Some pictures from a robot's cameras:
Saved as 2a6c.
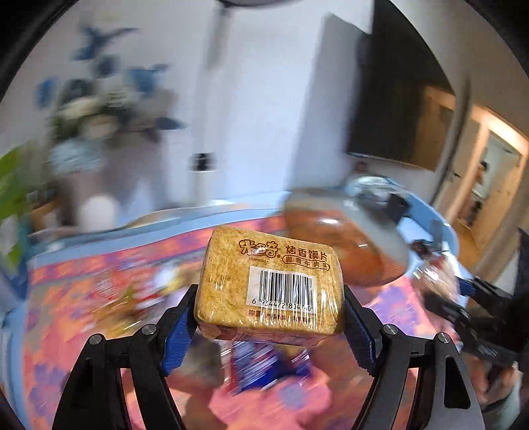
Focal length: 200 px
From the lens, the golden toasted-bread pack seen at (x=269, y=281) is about ninety-six millimetres away.
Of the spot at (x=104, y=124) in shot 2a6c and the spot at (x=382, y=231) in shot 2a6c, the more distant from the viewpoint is the spot at (x=382, y=231) in shot 2a6c.
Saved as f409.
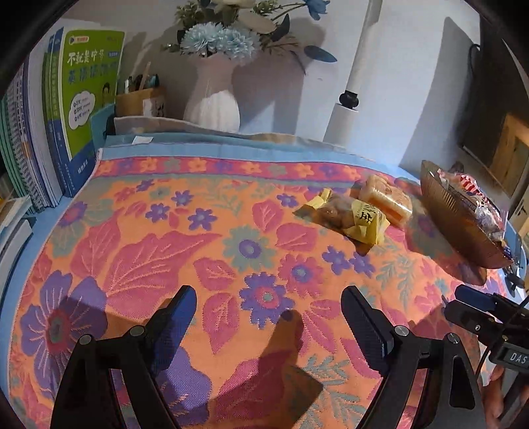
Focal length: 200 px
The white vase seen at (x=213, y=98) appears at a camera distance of two hundred thirty-nine millimetres.
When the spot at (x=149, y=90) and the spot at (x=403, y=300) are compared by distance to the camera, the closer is the spot at (x=403, y=300).
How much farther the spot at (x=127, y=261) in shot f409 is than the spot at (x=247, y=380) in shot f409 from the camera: forty millimetres.
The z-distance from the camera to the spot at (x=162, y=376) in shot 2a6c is forty-eight millimetres.
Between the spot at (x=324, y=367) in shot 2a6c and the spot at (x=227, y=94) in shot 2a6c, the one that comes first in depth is the spot at (x=324, y=367) in shot 2a6c.
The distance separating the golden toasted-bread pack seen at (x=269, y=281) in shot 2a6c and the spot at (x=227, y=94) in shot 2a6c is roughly three hundred ninety-six millimetres.
